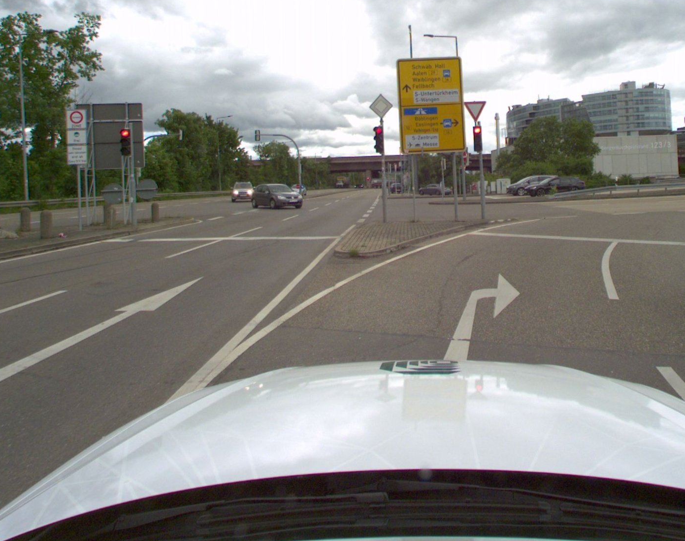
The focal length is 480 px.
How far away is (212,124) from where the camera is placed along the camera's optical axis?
6873cm

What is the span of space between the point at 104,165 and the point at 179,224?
10.9 feet

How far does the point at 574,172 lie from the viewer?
52289mm

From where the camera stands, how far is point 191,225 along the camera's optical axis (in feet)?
61.9

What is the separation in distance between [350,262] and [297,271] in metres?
1.12

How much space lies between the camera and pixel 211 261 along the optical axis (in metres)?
9.97

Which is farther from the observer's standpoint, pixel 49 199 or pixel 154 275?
pixel 49 199

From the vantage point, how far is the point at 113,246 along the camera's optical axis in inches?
521

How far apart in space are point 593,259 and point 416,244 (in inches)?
158

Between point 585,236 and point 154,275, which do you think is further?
point 585,236

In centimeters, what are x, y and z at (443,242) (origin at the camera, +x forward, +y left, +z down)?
(1119, -244, -63)

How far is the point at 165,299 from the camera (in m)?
7.00

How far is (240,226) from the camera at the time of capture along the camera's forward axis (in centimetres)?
1768

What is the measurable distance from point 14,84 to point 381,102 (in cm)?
2891

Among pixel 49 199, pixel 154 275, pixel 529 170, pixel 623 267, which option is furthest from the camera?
pixel 529 170

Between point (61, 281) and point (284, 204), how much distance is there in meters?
19.7

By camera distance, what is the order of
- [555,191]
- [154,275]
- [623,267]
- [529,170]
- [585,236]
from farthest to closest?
[529,170]
[555,191]
[585,236]
[154,275]
[623,267]

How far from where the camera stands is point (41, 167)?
3723cm

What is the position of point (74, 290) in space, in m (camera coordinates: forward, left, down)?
(7.94, 3.90, 0.22)

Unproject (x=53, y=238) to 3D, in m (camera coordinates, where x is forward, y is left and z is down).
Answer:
(14.17, 7.61, -0.97)

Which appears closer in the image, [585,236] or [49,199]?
[585,236]

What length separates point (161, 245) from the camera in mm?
13140

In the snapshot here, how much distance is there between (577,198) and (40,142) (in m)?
37.4
